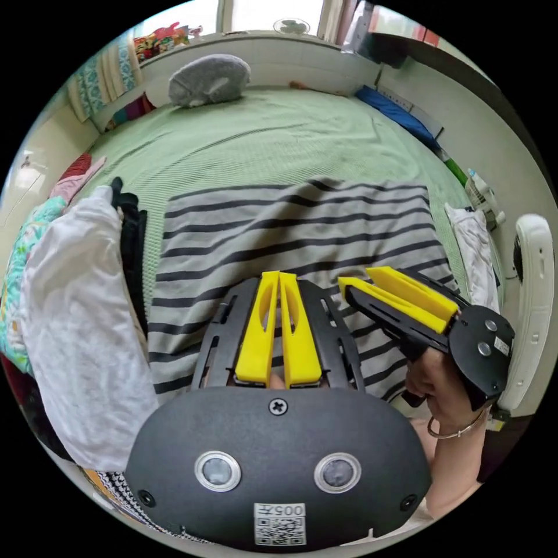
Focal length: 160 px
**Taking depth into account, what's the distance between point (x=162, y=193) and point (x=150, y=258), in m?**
0.170 metres

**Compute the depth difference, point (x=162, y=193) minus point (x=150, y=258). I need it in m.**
0.040 metres

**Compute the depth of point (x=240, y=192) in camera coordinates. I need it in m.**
0.264 metres

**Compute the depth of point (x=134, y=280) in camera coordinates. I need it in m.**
0.214 metres

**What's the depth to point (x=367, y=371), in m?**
0.227 metres

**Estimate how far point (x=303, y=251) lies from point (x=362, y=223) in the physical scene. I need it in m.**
0.137 metres

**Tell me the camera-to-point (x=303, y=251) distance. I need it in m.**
0.252 metres

